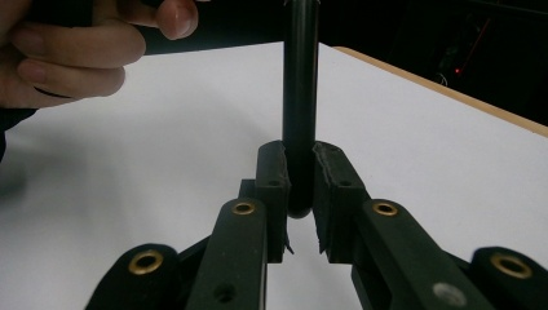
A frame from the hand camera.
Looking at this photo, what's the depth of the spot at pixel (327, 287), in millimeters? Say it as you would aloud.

One hundred fifty-three millimetres.

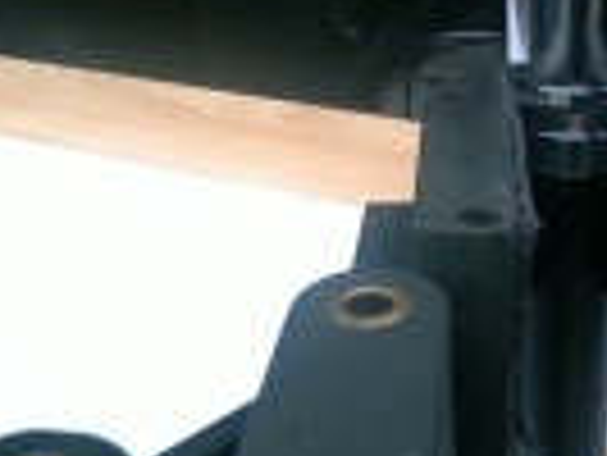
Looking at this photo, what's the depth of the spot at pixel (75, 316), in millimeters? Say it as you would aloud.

Three hundred seventy millimetres.

